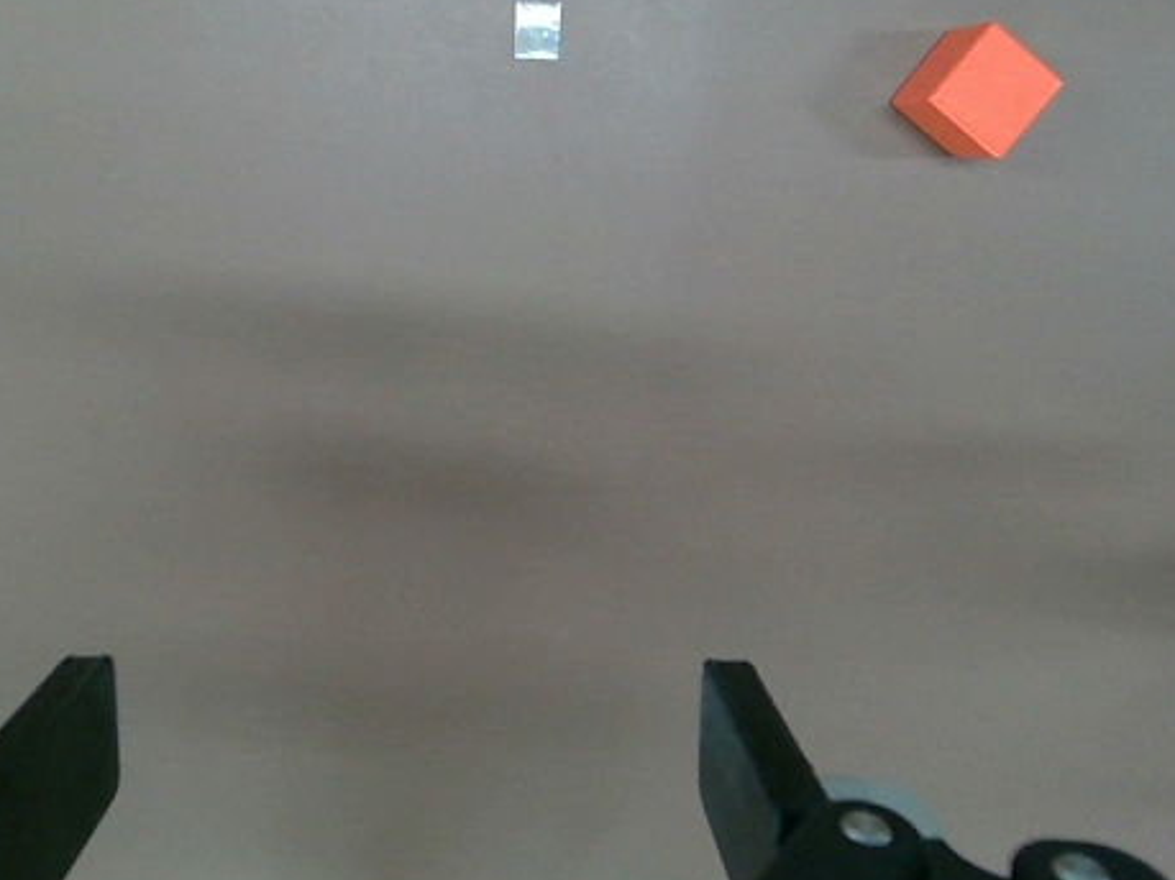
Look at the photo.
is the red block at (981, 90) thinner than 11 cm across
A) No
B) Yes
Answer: B
